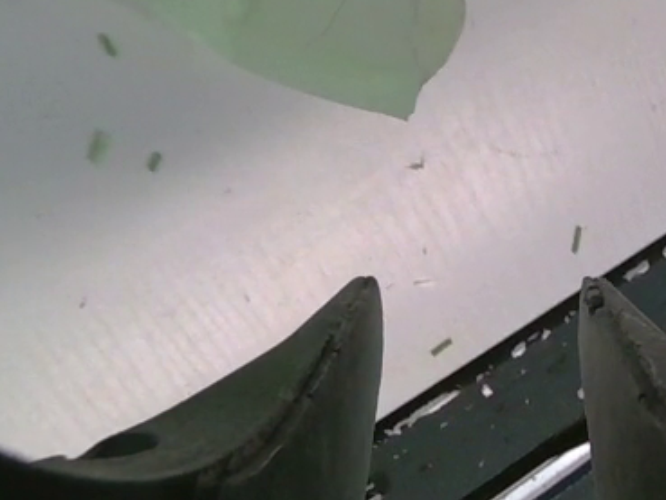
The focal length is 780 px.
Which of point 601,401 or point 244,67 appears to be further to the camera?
point 244,67

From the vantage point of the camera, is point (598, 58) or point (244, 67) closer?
point (244, 67)

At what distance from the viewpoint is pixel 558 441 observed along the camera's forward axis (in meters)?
0.278

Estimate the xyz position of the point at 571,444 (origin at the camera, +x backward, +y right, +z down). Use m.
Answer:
(-0.281, 0.088, 0.073)

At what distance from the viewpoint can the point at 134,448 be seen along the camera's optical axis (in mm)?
77

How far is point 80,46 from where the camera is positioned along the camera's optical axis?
0.689 ft

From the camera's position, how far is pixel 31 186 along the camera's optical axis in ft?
0.714

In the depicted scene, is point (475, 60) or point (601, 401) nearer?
point (601, 401)

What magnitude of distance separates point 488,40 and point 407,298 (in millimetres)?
86

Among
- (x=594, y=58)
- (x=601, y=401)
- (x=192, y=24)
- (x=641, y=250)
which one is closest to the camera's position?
(x=601, y=401)

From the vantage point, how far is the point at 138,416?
24.2 cm

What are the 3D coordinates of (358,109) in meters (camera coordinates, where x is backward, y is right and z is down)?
(-0.229, 0.008, -0.041)

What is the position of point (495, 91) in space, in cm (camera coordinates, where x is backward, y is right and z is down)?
(-23.7, 5.1, -5.0)

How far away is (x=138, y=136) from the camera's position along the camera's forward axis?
220 millimetres

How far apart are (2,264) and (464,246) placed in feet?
0.427

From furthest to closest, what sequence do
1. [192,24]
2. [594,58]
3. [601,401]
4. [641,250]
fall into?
[641,250] > [594,58] > [192,24] > [601,401]

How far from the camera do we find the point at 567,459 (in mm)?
281

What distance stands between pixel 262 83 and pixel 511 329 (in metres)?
0.117

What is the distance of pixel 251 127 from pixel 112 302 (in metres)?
0.062

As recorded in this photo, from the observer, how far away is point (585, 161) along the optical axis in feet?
0.824

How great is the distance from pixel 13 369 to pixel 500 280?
0.144 metres

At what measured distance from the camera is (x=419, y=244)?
24.6cm

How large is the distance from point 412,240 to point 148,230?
77 millimetres
